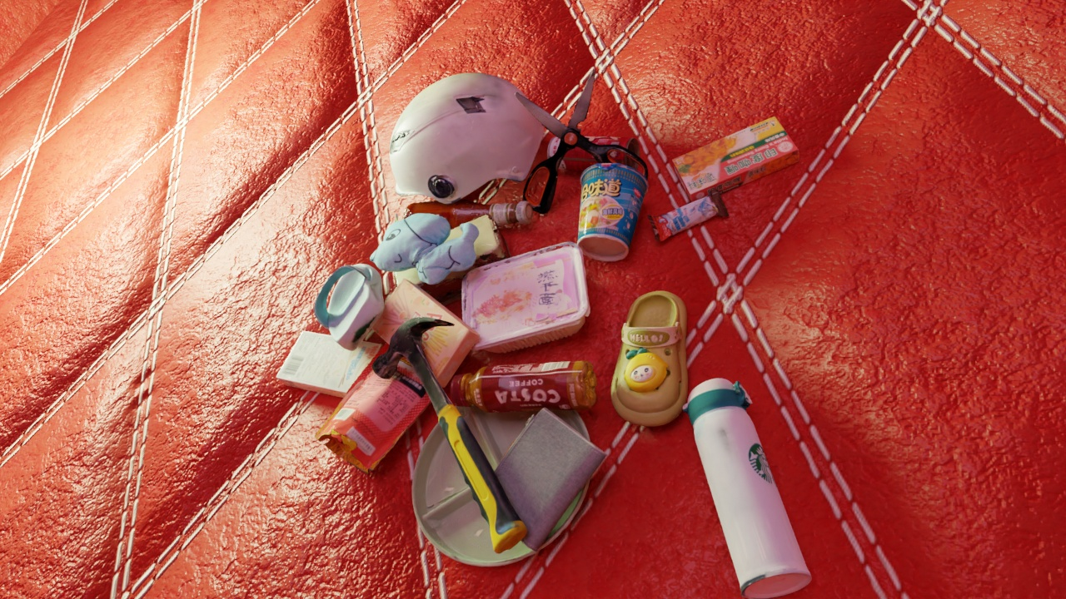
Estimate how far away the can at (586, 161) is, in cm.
115.7
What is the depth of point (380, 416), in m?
0.986
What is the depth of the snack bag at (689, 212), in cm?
104.2
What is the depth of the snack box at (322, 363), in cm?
111.0
